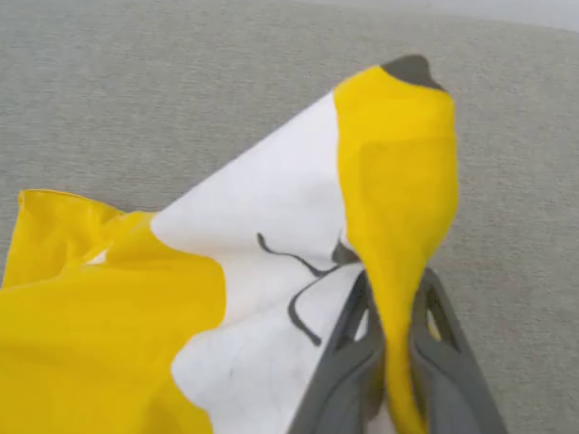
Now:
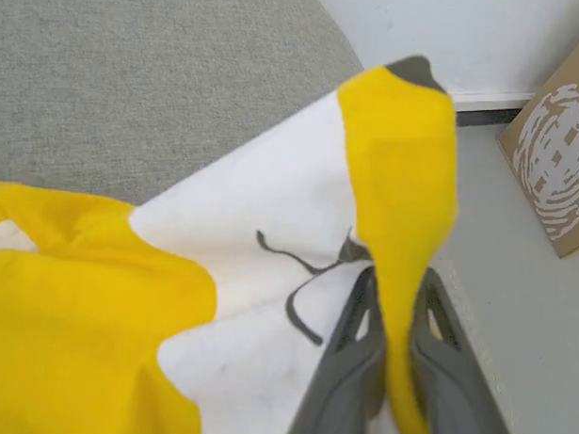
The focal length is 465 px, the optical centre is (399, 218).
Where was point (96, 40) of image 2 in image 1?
[513, 94]
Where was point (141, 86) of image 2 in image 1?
[543, 130]
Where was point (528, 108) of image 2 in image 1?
out of view
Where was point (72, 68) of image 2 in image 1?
[502, 113]
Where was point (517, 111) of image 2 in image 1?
out of view
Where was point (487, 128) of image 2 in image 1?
out of view
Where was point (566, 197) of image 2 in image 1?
out of view
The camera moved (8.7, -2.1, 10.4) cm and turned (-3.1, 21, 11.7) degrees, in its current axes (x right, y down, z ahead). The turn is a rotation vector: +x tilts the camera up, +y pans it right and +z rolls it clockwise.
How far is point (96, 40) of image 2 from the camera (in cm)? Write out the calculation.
In image 1: (513, 94)
Lens distortion: small
Without the rotation = (513, 94) rotated by (3.1, -21, -11.7) degrees = (311, 65)
Shift in x = 311 − 96 = 215 px
Pixels from centre = 311 − 399 = -88 px
Depth = (focal length × move right − pixels from centre × move ahead) / shift = (465 × 8.7 − (-88) × 10.4) / 215 = (4045.5 − (-915.2)) / 215 = 4960.7 / 215 = 23.1 cm
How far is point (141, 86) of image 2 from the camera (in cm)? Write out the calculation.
In image 1: (543, 130)
Lens distortion: small
Without the rotation = (543, 130) rotated by (3.1, -21, -11.7) degrees = (347, 98)
Shift in x = 347 − 141 = 206 px
Pixels from centre = 347 − 399 = -52 px
Depth = (focal length × move right − pixels from centre × move ahead) / shift = (465 × 8.7 − (-52) × 10.4) / 206 = (4045.5 − (-540.8)) / 206 = 4586.3 / 206 = 22.3 cm
